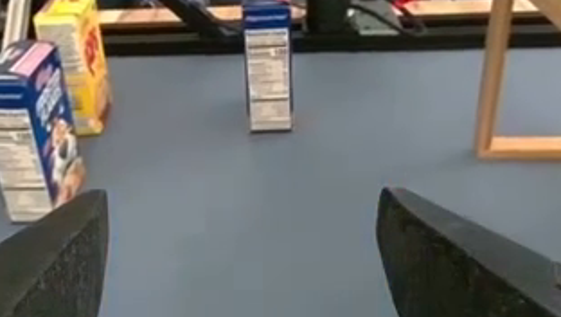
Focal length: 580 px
Could you estimate how far the point at column 552, row 168 is from the camera (metres)? Round it.
approx. 0.50 m
Please tell me the depth of the point at column 319, row 125 as seen from the camera. Use metres. Round it.
approx. 0.56 m
Need depth of the point at column 446, row 40 from the camera. Use metres. Round it.
approx. 0.71 m
